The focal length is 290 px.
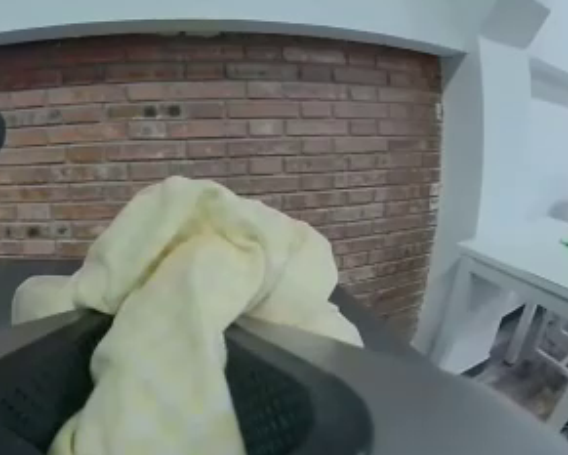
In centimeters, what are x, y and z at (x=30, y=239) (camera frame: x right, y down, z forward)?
(-72.2, 6.9, 65.8)

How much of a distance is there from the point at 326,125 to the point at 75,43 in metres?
0.807

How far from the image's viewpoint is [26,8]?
38.6 centimetres

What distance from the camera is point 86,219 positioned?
717mm

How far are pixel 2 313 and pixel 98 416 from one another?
0.633 metres

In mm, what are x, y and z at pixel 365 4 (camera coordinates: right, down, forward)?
(291, -615, 764)

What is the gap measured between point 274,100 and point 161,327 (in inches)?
34.04

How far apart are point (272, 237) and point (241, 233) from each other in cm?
1.3

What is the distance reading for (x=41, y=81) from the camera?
0.547 m

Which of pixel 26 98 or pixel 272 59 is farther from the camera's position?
pixel 272 59

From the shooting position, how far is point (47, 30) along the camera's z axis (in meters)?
0.442

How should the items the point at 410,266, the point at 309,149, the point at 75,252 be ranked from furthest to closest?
1. the point at 410,266
2. the point at 309,149
3. the point at 75,252

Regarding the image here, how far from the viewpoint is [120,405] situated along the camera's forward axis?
3.01 inches

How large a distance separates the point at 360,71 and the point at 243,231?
3.354 ft

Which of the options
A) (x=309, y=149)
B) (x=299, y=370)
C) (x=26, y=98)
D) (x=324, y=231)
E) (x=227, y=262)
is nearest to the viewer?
(x=299, y=370)

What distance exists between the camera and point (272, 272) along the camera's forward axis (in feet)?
0.375

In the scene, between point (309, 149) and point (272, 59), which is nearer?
point (272, 59)

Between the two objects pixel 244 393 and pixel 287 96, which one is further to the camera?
pixel 287 96

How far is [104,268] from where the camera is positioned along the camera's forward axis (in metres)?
0.092

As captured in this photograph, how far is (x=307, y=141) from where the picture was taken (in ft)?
3.066

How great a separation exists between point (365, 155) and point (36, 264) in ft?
3.611

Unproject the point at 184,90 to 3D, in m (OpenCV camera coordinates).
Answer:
(-0.257, -0.379, 0.733)

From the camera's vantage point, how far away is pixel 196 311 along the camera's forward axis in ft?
0.303
